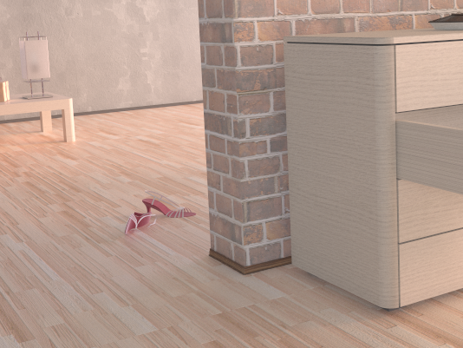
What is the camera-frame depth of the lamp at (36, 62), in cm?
434.2
